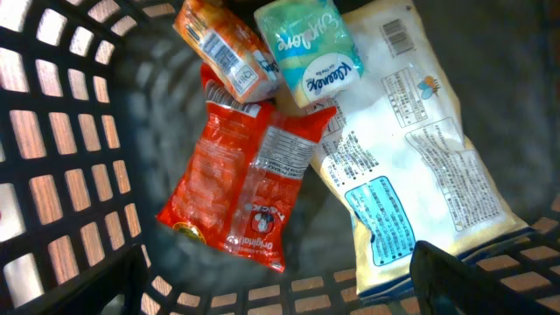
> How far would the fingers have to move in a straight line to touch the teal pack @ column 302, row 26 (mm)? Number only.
146
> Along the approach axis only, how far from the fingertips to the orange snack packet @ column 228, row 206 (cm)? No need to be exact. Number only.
10
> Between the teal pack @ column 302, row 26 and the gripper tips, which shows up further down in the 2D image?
the gripper tips
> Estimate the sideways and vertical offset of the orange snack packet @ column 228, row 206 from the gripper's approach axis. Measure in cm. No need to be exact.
left: 4; down: 5
